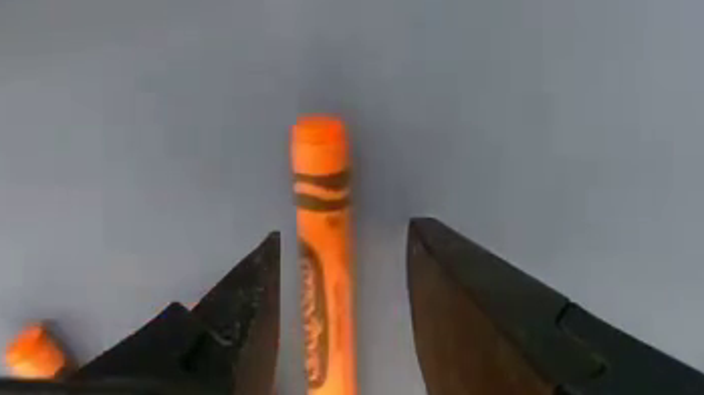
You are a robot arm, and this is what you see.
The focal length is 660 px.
sensor-to-pixel (602, 154) distance ... 4.4 in
Distance (pixel (222, 132), pixel (146, 319)) ... 1.6 in
pixel (307, 293) distance from viewpoint ... 4.4 in
estimated depth of pixel (97, 192) ... 4.4 in
